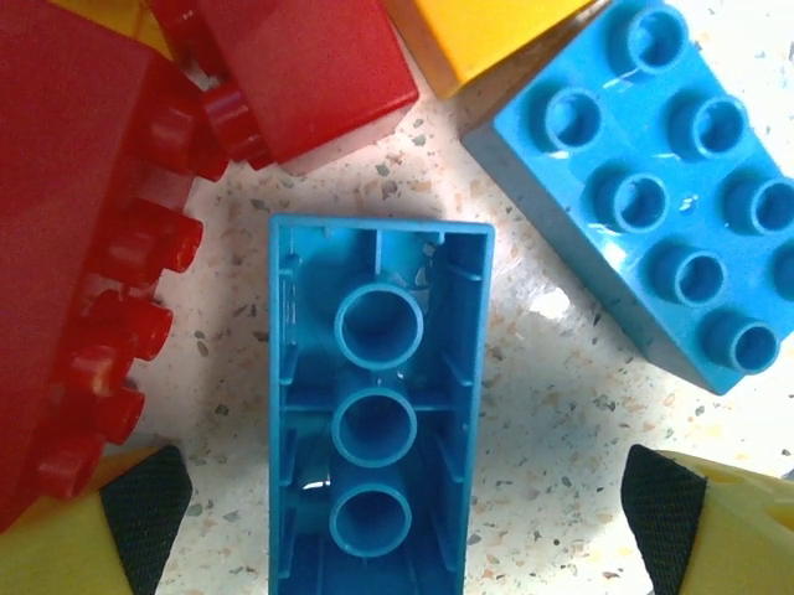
**Question:** The large red brick located at (75, 223) is on the left or the right of the end effector?
[A] left [B] right
**Answer:** A

**Question:** How much higher or lower than the tool line is the large red brick located at (75, 223), as seen by the wrist camera?
[A] up by 55mm [B] down by 55mm
**Answer:** A

**Question:** How far left or right should I steer the arm to line up with the blue brick located at (379, 410)? No need to be exact.
**Answer:** left by 4mm

**Question:** Work out whether, in its camera frame, the gripper shifts up or down to point straight at the blue brick located at (379, 410).
[A] down [B] up
**Answer:** B

**Question:** What's the range from the camera to the large red brick located at (75, 223)?
[A] 17mm [B] 31mm [C] 105mm [D] 57mm
**Answer:** D

